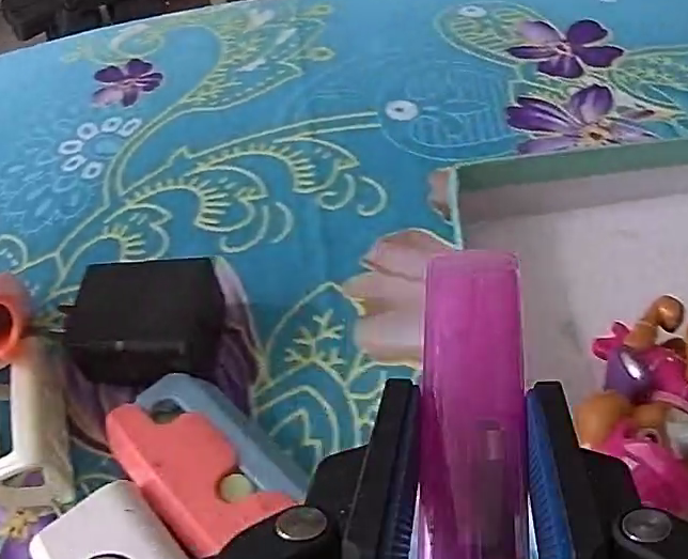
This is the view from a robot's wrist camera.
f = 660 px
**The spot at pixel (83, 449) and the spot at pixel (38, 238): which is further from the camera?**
Between the spot at pixel (83, 449) and the spot at pixel (38, 238), the greater distance from the camera belongs to the spot at pixel (38, 238).

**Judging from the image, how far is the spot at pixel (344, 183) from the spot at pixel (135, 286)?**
A string stretched from the spot at pixel (344, 183) to the spot at pixel (135, 286) would measure 10.4 cm.

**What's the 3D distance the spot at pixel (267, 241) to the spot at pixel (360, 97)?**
From the spot at pixel (267, 241) to the spot at pixel (360, 97) it is 9.7 cm.

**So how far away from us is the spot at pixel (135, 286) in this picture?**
From the viewpoint of this photo, the spot at pixel (135, 286) is 22.5 cm away.

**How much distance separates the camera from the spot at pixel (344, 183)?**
The camera depth at the spot at pixel (344, 183) is 28.2 cm.

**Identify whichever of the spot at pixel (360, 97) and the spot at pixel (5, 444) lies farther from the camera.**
Checking the spot at pixel (360, 97) against the spot at pixel (5, 444), the farther from the camera turns out to be the spot at pixel (360, 97).

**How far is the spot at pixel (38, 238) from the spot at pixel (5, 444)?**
The distance separating the spot at pixel (38, 238) and the spot at pixel (5, 444) is roughly 11.2 cm.

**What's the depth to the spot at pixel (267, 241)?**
The distance from the camera to the spot at pixel (267, 241) is 26.6 cm.

